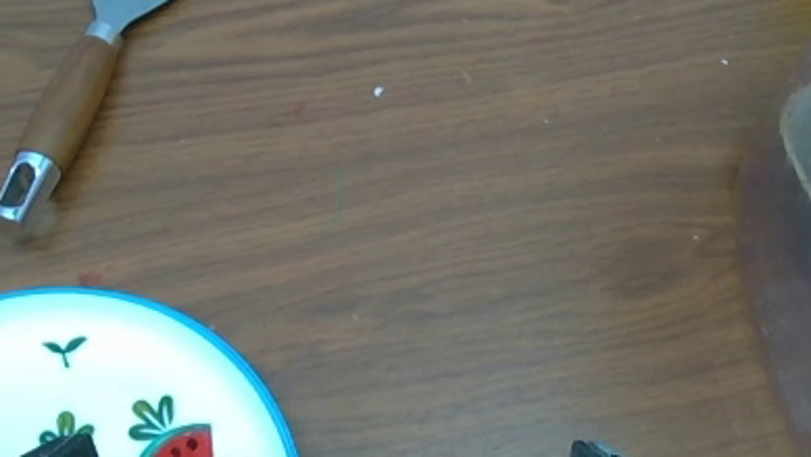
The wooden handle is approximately 2.4 cm in width.
